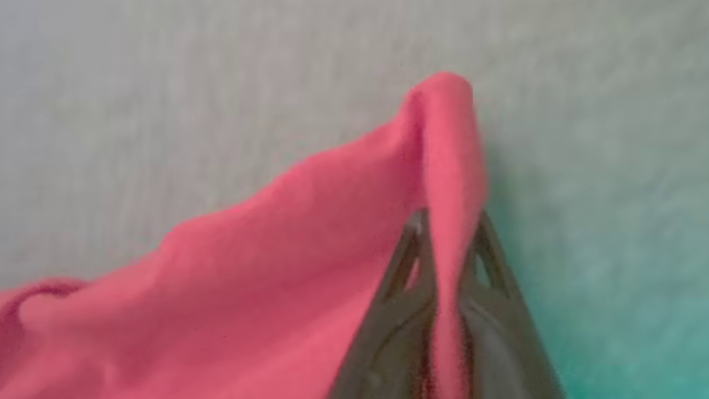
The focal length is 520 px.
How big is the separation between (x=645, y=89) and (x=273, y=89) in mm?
105

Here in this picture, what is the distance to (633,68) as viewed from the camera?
0.106 meters

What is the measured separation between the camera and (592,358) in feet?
0.319

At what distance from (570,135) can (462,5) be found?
0.160 ft

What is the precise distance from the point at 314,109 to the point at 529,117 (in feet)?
0.204

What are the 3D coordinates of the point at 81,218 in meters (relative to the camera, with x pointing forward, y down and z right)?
(0.188, 0.006, -0.090)

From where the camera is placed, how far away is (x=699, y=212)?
0.304ft

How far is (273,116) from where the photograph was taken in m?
0.157

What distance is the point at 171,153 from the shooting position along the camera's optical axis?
0.174m

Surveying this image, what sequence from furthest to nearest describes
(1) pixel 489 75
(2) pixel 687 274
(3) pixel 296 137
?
(3) pixel 296 137, (1) pixel 489 75, (2) pixel 687 274

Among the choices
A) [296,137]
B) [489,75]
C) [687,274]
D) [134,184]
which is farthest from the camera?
[134,184]

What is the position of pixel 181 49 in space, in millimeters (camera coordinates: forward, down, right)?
(188, -52, -59)

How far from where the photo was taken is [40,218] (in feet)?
0.657

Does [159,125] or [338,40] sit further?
[159,125]

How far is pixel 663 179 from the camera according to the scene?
0.319 ft

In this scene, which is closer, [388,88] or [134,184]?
[388,88]

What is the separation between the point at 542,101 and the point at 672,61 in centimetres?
2.9

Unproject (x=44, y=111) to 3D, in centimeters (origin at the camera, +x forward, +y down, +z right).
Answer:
(22.1, -3.5, -12.0)

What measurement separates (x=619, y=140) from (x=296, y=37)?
102 mm

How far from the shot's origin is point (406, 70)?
0.137 metres

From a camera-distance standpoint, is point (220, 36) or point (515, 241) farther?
point (220, 36)

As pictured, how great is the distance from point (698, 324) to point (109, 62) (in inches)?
8.29

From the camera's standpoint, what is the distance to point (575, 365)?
9.9cm
